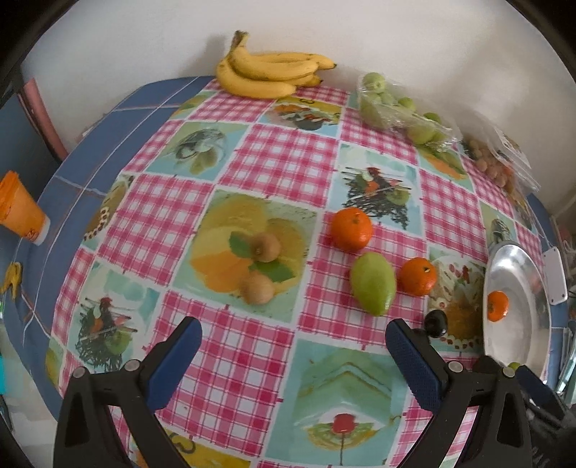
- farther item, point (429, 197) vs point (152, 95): Point (152, 95).
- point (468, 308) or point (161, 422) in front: Point (161, 422).
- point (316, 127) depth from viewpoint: 27.7 cm.
